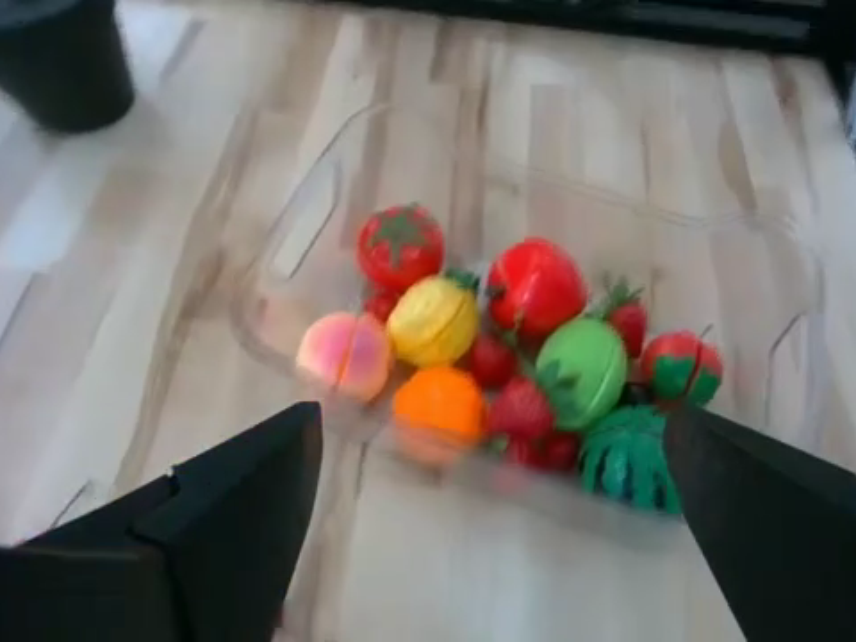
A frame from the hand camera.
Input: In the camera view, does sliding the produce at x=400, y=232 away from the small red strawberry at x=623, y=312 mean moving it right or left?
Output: Left
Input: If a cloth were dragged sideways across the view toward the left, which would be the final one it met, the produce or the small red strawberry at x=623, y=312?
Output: The produce
